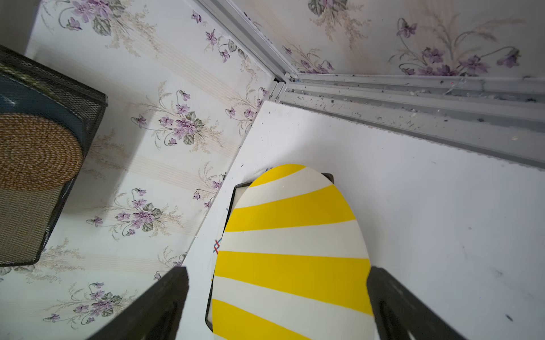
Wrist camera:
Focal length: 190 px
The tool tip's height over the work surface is 14.0 centimetres.
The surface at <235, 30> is 10.8 centimetres above the work surface.
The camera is 21.7 centimetres above the work surface.
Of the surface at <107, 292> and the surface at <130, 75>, the surface at <107, 292> is lower.
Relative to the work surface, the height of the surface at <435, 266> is 0.0 centimetres.
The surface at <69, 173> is 24.6 centimetres above the work surface.
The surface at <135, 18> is 25.3 centimetres above the work surface.
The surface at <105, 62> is 26.5 centimetres above the work surface.
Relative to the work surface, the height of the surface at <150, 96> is 19.1 centimetres.
